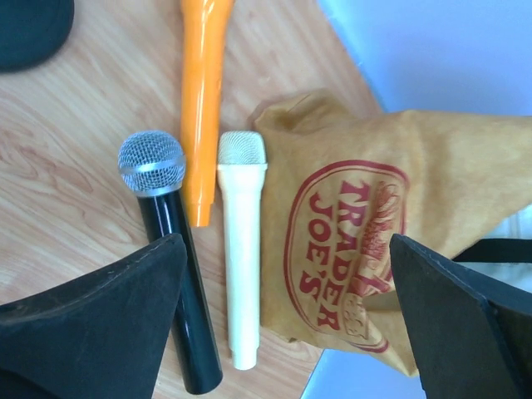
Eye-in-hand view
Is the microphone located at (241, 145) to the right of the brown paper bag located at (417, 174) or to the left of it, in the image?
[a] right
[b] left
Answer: b
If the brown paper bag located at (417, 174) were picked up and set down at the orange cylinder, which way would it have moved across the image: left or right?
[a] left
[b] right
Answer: a
